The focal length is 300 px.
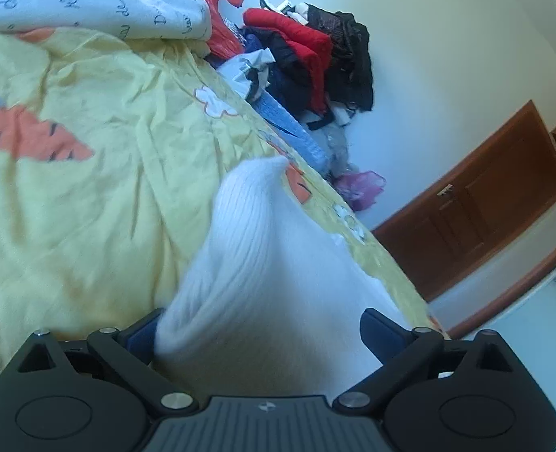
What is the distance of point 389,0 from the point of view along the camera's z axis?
5.287ft

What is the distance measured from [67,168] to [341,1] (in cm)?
229.1

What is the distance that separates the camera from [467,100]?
5.776ft

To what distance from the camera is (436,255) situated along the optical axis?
2.210m

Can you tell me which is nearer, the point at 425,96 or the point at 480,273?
the point at 425,96

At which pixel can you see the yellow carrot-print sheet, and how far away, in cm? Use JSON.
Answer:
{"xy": [68, 196], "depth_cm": 12.6}

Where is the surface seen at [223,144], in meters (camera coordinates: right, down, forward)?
(-0.056, -0.085, 0.301)

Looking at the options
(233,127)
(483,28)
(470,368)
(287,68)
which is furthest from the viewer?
(483,28)

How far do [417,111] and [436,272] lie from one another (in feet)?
4.266

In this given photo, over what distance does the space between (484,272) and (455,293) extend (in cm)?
32.3

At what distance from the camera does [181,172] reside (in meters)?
0.213

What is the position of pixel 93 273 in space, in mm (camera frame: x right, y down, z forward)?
(-82, 21, 115)

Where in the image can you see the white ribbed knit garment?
(254,253)

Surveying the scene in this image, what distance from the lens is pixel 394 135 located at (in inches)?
78.26

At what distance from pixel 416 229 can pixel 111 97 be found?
2318 mm

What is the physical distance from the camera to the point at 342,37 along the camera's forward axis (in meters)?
1.400

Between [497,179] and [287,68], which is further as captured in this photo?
[497,179]

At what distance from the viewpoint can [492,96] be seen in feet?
5.543

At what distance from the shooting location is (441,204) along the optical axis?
206.6 centimetres
